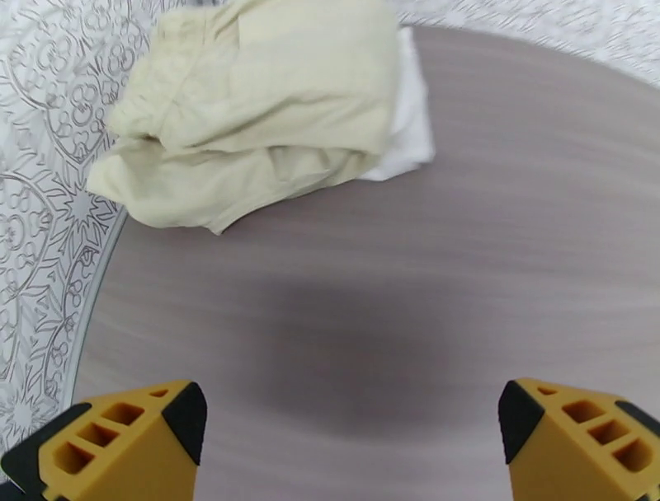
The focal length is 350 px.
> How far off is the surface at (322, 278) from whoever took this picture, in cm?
Approx. 21.6 cm.
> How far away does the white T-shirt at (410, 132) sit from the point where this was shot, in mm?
Approx. 257 mm.
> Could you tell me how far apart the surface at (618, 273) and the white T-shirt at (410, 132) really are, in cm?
Approx. 20.3 cm.
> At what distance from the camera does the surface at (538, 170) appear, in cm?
Approx. 25.0 cm.
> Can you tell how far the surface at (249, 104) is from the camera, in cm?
Approx. 20.2 cm.
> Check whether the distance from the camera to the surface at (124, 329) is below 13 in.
Yes.
